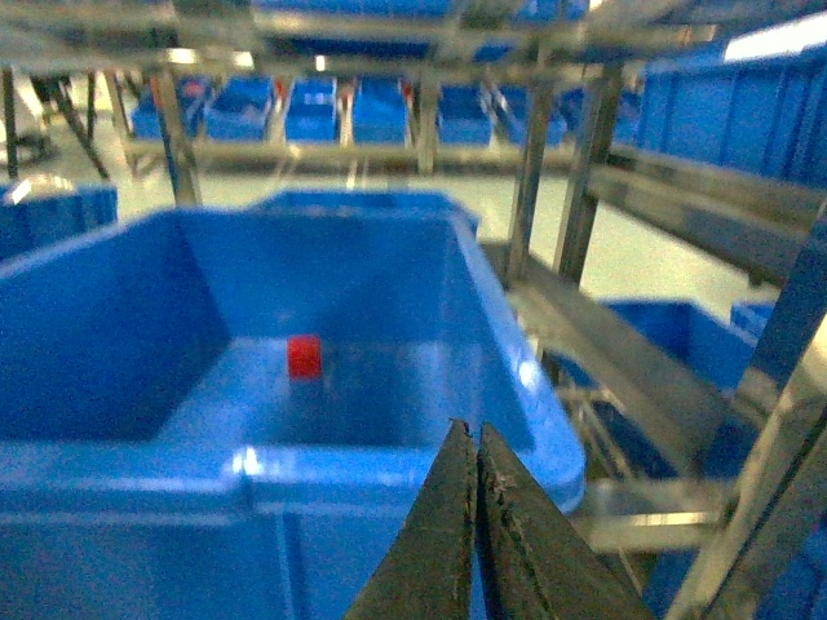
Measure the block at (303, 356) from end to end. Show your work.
Actual span ≈ 4.9 cm
Endpoints: (303, 336), (305, 380)
Span in the image = √((305 - 303)² + (380 - 336)²) = 44 px
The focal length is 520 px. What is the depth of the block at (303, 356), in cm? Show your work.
Distance from the camera = focal length · actual span / span in the image = 520 · 4.9 / 44 = 57.9 cm
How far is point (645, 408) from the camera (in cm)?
56.4
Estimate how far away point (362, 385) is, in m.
0.56
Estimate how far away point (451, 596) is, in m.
0.06
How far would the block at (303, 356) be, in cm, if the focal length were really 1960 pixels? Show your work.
Distance from the camera = focal length · actual span / span in the image = 1960 · 4.9 / 44 = 218.3 cm
